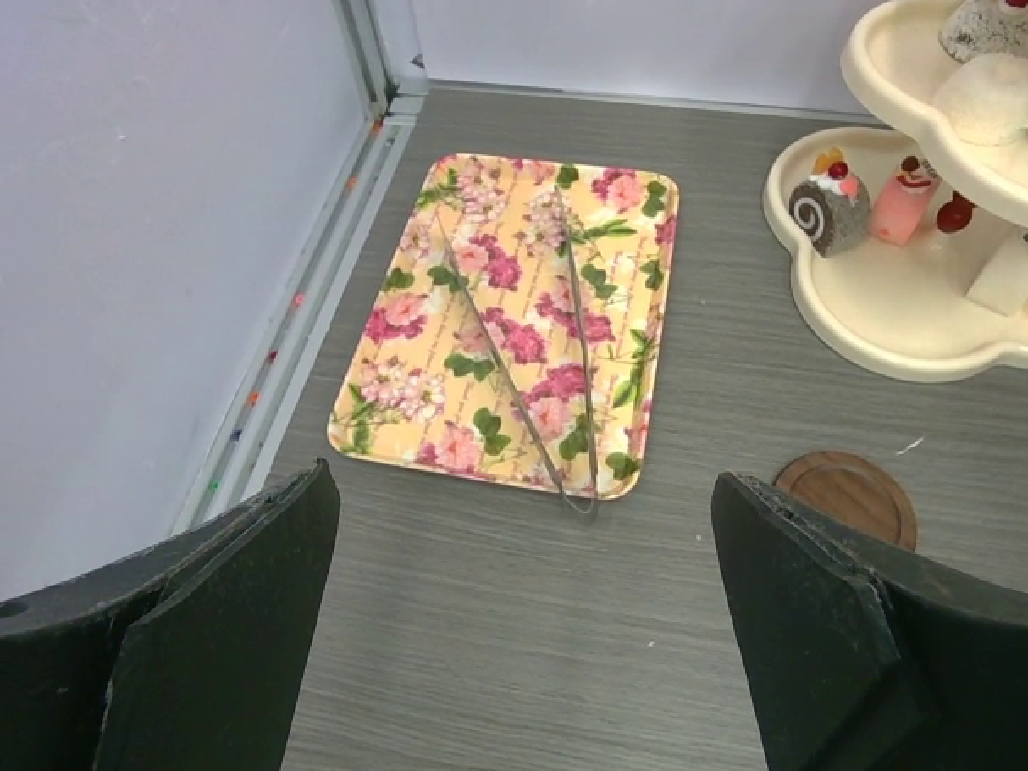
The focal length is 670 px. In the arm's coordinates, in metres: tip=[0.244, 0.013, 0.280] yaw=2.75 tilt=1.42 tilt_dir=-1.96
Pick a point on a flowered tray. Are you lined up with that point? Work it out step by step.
Flowered tray: at (424, 402)
Spot straight below the gripper: (558, 684)
Offset right in the image ≈ -0.090 m
Offset up in the image ≈ 0.187 m
Image right, in the arm's axes = (cos(yaw), sin(yaw)) = (cos(2.75), sin(2.75)) = (-0.924, 0.382)
Image up, in the arm's axes = (-sin(yaw), cos(yaw)) = (-0.382, -0.924)
Move = offset right × image right + offset up × image up = -0.090 × (-0.924, 0.382) + 0.187 × (-0.382, -0.924) = (0.012, -0.207) m
Goal = tip + move = (0.244, 0.013) + (0.012, -0.207) = (0.256, -0.194) m
Length of the move = √(0.012² + (-0.207)²) = 0.207 m
Lined up (within 0.02 m)? 0.207 ≥ 0.02, so no
